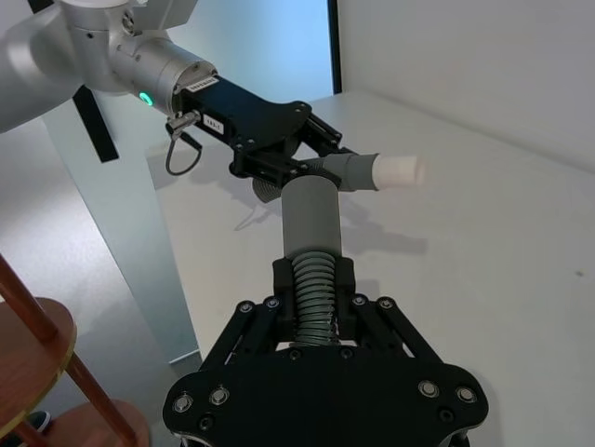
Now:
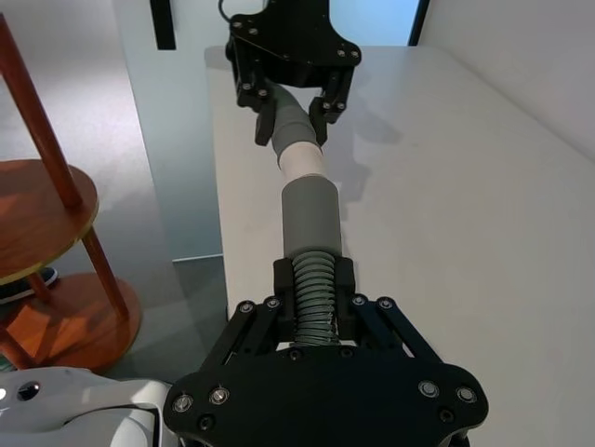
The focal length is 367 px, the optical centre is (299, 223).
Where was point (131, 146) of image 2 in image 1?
[102, 259]
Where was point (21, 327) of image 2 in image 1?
out of view
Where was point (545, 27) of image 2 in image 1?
[442, 48]
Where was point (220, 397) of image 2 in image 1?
on the gripper
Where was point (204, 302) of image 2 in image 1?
hidden
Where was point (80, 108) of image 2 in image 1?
[43, 236]
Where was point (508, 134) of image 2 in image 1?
[444, 146]
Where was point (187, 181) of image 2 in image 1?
[162, 277]
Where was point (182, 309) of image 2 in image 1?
hidden
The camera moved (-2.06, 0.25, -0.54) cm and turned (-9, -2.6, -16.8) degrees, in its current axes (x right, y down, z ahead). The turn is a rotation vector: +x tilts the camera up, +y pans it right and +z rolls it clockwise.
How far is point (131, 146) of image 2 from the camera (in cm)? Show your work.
Same point in image 1: (102, 259)
Lens distortion: small
Without the rotation = (102, 259) rotated by (9, 2.6, 16.8) degrees = (128, 147)
Disparity in x = 128 − 131 = -3 px, too small to triangulate
Depth by eye ≈ 197.9 cm
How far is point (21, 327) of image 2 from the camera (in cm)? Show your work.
Same point in image 1: out of view, so can't triangulate
Depth by eye ≈ 120.8 cm
